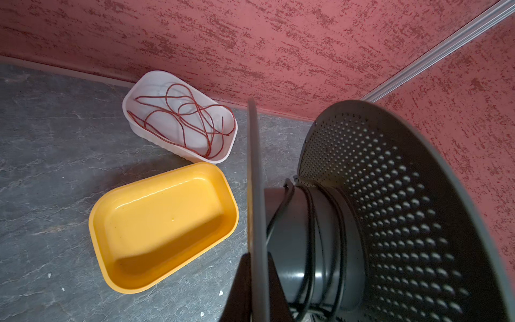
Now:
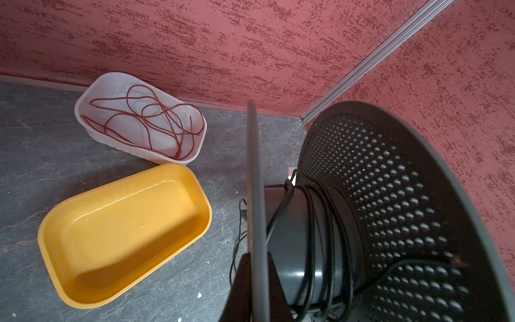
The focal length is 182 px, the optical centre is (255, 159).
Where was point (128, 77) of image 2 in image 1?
[169, 76]
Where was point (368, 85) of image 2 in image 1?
[404, 96]
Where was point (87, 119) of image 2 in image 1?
[132, 114]
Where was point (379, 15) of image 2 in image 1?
[426, 24]
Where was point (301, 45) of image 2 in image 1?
[338, 52]
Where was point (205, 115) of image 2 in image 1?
[235, 116]
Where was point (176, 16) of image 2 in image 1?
[221, 20]
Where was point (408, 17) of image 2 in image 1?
[458, 27]
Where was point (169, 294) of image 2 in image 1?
[194, 288]
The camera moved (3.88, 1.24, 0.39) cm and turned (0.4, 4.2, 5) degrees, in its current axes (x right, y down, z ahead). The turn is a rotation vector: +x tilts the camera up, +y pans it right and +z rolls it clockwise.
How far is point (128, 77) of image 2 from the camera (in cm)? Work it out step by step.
Match in image 1: (169, 76)
Lens distortion: small, but non-square pixels can throw off triangulation
Depth: about 42.5 cm
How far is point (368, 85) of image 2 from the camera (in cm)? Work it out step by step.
Match in image 1: (404, 96)
Lens distortion: small
Without the rotation = (404, 96) rotated by (-0.4, -4.2, -5) degrees = (377, 89)
Disparity in x = 377 - 368 = 9 px, too small to triangulate
Depth: about 70.4 cm
